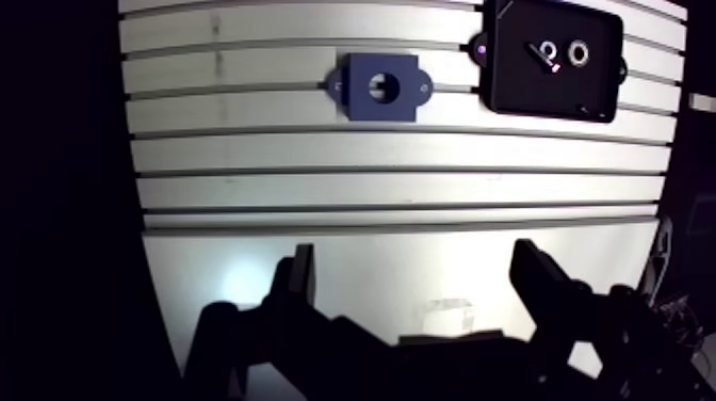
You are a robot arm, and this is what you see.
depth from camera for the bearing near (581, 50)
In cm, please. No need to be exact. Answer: The bearing near (581, 50) appears at a camera distance of 43 cm.
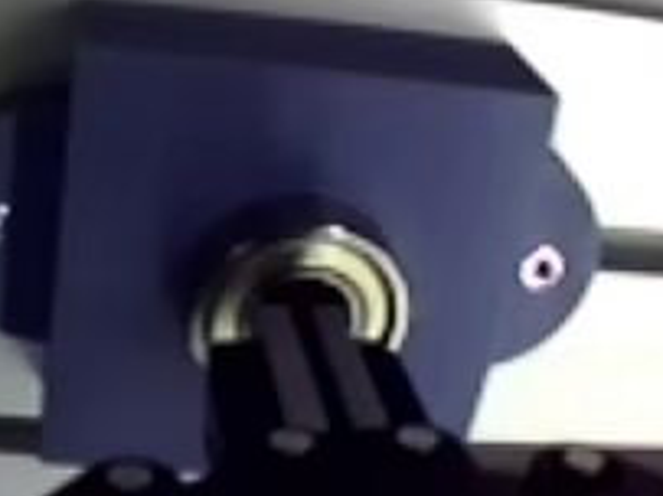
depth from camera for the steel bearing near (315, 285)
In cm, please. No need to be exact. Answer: The steel bearing near (315, 285) appears at a camera distance of 19 cm.
